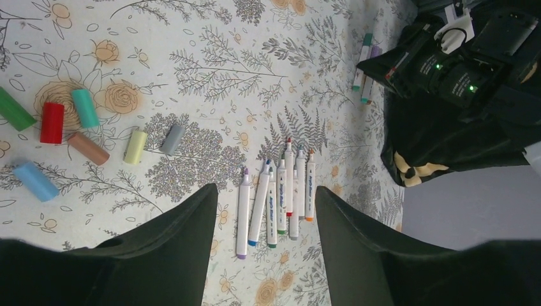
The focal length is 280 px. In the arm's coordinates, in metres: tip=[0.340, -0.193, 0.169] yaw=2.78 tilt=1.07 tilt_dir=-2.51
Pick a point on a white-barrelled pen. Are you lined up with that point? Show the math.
White-barrelled pen: at (263, 176)
Spot straight below the gripper: (151, 169)
Offset right in the image: about 0.139 m
Offset up in the image: about -0.018 m
Image right, in the arm's axes = (cos(yaw), sin(yaw)) = (cos(2.78), sin(2.78)) = (-0.935, 0.354)
Image up, in the arm's axes = (-sin(yaw), cos(yaw)) = (-0.354, -0.935)
Move = offset right * image right + offset up * image up = 0.139 * (-0.935, 0.354) + (-0.018) * (-0.354, -0.935) = (-0.124, 0.066) m
Target = tip + move = (0.340, -0.193) + (-0.124, 0.066) = (0.216, -0.127) m
Length of the move = sqrt((-0.124)^2 + 0.066^2) = 0.140 m
Lined up (within 0.02 m)? 0.140 >= 0.02, so no
